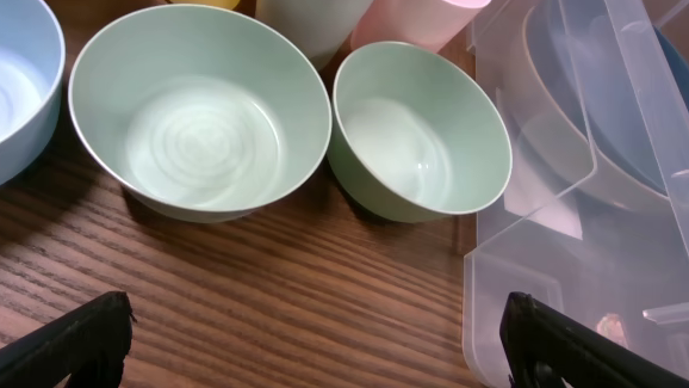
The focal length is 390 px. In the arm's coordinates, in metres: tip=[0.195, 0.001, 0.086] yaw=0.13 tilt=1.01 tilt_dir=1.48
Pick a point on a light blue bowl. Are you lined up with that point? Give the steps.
Light blue bowl: pixel (1, 51)
Where the gripper would land if lowered vertically: (245, 348)
Error right in the image ≈ -0.142 m
Error up in the image ≈ 0.135 m
Image right, in the arm's axes = (cos(yaw), sin(yaw)) = (cos(0.13), sin(0.13)) = (0.992, 0.130)
Image up, in the arm's axes = (-sin(yaw), cos(yaw)) = (-0.130, 0.992)
Move = error right * image right + error up * image up = -0.142 * (0.992, 0.130) + 0.135 * (-0.130, 0.992) = (-0.158, 0.115) m
New position = tip + move = (0.195, 0.001) + (-0.158, 0.115) = (0.037, 0.116) m
Distance to move = sqrt((-0.158)^2 + 0.115^2) = 0.195 m
Lined up (within 0.02 m)? 0.195 >= 0.02, so no
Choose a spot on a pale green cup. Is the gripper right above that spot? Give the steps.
Pale green cup: pixel (420, 149)
Where the gripper would land if lowered vertically: (245, 348)
Error right in the image ≈ 0.110 m
Error up in the image ≈ 0.132 m
Image right, in the arm's axes = (cos(yaw), sin(yaw)) = (cos(0.13), sin(0.13)) = (0.992, 0.130)
Image up, in the arm's axes = (-sin(yaw), cos(yaw)) = (-0.130, 0.992)
Move = error right * image right + error up * image up = 0.110 * (0.992, 0.130) + 0.132 * (-0.130, 0.992) = (0.092, 0.145) m
New position = tip + move = (0.195, 0.001) + (0.092, 0.145) = (0.287, 0.146) m
Distance to move = sqrt(0.092^2 + 0.145^2) = 0.172 m
Lined up (within 0.02 m)? 0.172 >= 0.02, so no
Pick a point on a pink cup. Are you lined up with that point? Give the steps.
Pink cup: pixel (422, 13)
Where the gripper would land if lowered vertically: (245, 348)
Error right in the image ≈ 0.080 m
Error up in the image ≈ 0.187 m
Image right, in the arm's axes = (cos(yaw), sin(yaw)) = (cos(0.13), sin(0.13)) = (0.992, 0.130)
Image up, in the arm's axes = (-sin(yaw), cos(yaw)) = (-0.130, 0.992)
Move = error right * image right + error up * image up = 0.080 * (0.992, 0.130) + 0.187 * (-0.130, 0.992) = (0.055, 0.196) m
New position = tip + move = (0.195, 0.001) + (0.055, 0.196) = (0.250, 0.197) m
Distance to move = sqrt(0.055^2 + 0.196^2) = 0.204 m
Lined up (within 0.02 m)? 0.204 >= 0.02, so no
